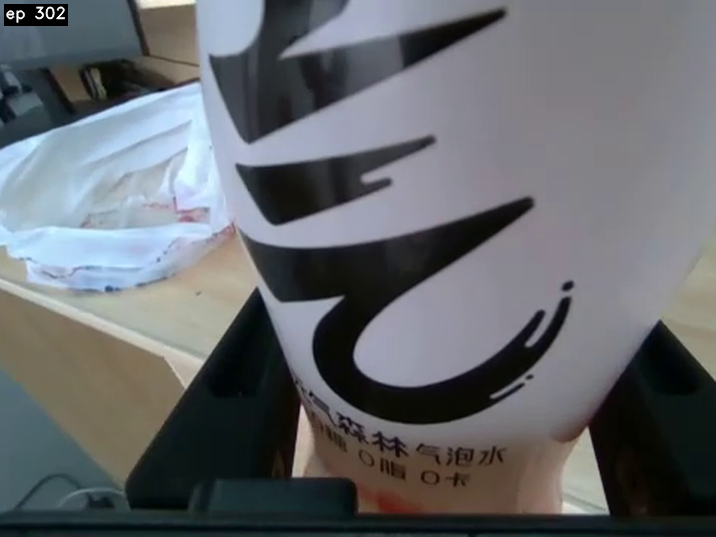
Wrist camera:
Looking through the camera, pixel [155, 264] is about 40cm away.
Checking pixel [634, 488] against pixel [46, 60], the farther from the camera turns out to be pixel [46, 60].
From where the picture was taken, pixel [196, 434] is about 8cm away.
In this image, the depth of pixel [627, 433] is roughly 8cm.
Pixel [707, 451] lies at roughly 7cm from the camera.
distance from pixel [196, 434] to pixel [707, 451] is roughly 8cm
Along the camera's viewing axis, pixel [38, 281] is 42cm out.
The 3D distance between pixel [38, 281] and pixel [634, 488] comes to 47cm.
